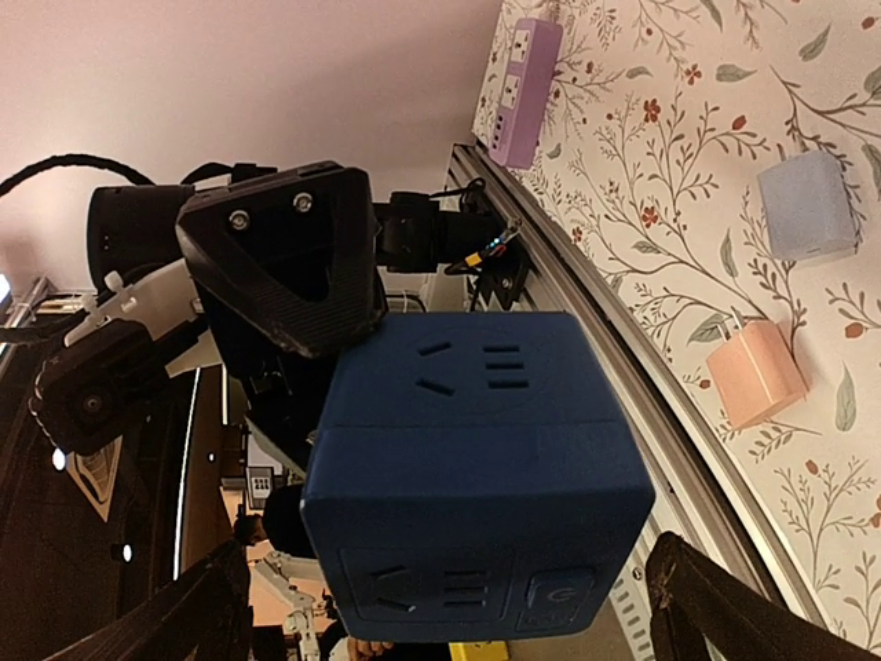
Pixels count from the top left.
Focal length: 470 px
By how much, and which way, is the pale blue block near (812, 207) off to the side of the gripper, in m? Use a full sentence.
The off-center distance of the pale blue block near (812, 207) from the gripper centerline is 0.160 m right.

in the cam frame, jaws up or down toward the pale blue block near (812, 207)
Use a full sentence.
To point straight at the pale blue block near (812, 207), the robot's hand shifts in its camera picture up.

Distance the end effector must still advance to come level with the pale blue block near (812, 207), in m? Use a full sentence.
Along where the gripper points, the separation between its tips and the pale blue block near (812, 207) is 0.100 m.

